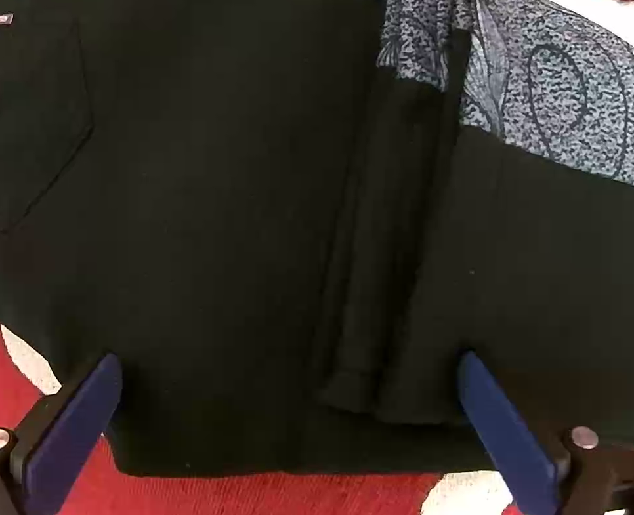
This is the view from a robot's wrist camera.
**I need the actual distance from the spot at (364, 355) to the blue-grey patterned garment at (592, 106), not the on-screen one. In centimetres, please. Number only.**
12.2

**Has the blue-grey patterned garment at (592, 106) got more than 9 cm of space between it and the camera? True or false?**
true

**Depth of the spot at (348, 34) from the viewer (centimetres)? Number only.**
12.9

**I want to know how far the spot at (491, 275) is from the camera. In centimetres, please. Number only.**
11.8

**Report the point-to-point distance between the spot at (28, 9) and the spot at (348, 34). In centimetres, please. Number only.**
15.7

